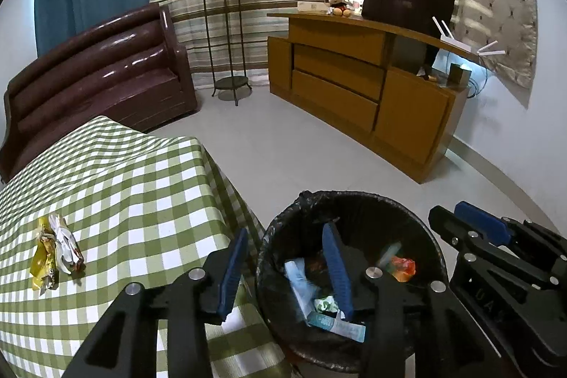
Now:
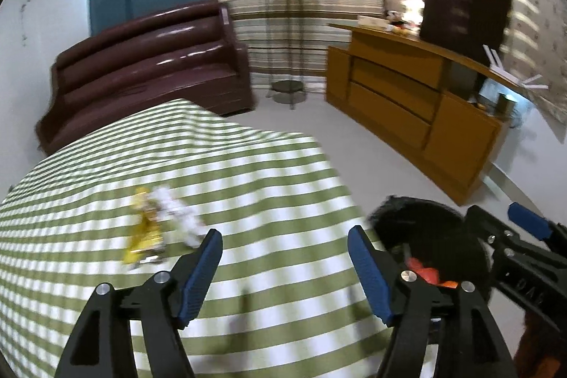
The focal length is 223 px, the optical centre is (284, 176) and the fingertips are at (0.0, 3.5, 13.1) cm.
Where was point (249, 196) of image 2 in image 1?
[117, 217]
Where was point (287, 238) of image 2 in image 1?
[138, 262]
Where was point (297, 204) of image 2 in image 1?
[156, 222]
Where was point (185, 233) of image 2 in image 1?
[60, 261]
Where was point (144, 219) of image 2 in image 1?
[44, 248]
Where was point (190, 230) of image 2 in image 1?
[62, 258]
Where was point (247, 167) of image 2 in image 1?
[122, 185]
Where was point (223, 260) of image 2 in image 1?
[87, 286]
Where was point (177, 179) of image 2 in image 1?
[70, 205]
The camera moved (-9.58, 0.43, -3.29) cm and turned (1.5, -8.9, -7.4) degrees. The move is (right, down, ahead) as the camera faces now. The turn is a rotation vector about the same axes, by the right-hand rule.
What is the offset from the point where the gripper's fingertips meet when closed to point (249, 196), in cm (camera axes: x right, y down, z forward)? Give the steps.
In image 1: (117, 217)
Lens distortion: too large to triangulate
Estimated depth: about 21.1 cm
Right of the camera = (x - centre x) * depth / focal length = (249 - 284) * 21.1 / 223 = -3.3 cm
Down from the camera = (y - centre y) * depth / focal length = (196 - 176) * 21.1 / 223 = 1.9 cm
Offset = (right, down, depth) - fingertips = (-3.3, 1.9, 21.1) - (0.0, 3.5, 13.1) = (-3.3, -1.6, 8.0) cm
Is that point where the fingertips would close? no
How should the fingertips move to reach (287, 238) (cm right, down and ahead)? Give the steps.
In image 1: (138, 262)
Lens distortion: too large to triangulate
Estimated depth: about 17.4 cm
Right of the camera = (x - centre x) * depth / focal length = (287 - 284) * 17.4 / 223 = 0.2 cm
Down from the camera = (y - centre y) * depth / focal length = (238 - 176) * 17.4 / 223 = 4.8 cm
Offset = (right, down, depth) - fingertips = (0.2, 4.8, 17.4) - (0.0, 3.5, 13.1) = (0.2, 1.3, 4.3) cm
Is that point where the fingertips would close? no
